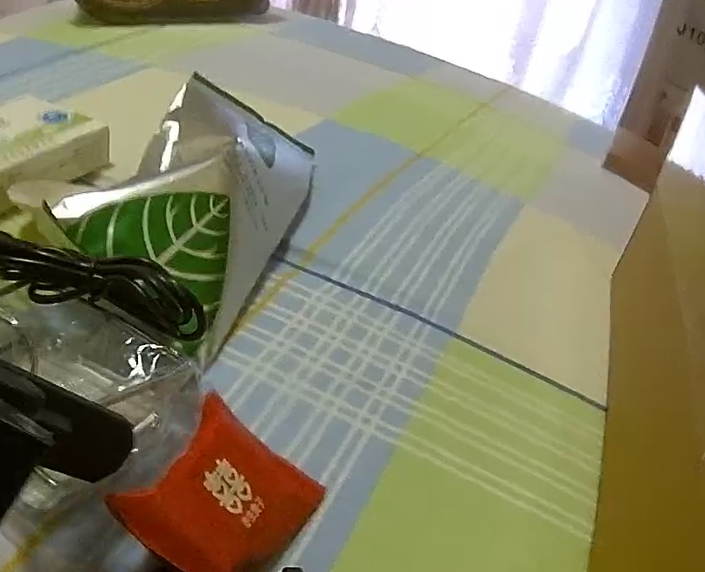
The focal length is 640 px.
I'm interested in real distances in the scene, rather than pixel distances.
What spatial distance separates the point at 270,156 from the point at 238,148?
39mm

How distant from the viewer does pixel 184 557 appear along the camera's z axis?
14.0 cm

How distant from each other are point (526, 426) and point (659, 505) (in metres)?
0.084

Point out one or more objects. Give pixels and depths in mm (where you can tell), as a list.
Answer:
- clear bag (86, 355)
- red packet (222, 499): 158 mm
- checked tablecloth (445, 382): 255 mm

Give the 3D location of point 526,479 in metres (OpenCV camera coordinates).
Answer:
(0.064, 0.066, 0.224)

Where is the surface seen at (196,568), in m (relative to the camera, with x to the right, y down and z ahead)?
(-0.036, 0.066, 0.140)

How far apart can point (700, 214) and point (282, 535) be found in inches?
7.59

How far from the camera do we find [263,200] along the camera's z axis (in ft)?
0.909

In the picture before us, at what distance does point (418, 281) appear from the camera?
308mm

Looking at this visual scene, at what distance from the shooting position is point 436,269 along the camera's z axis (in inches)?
12.61

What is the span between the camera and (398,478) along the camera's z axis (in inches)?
8.22

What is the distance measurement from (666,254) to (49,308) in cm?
24.3

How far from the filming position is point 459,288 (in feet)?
1.023

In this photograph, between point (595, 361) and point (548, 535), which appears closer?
point (548, 535)

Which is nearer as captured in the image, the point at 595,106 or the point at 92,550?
the point at 92,550

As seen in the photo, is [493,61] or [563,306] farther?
[493,61]

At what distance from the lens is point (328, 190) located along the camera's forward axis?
14.10 inches

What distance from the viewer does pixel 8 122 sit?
306 mm
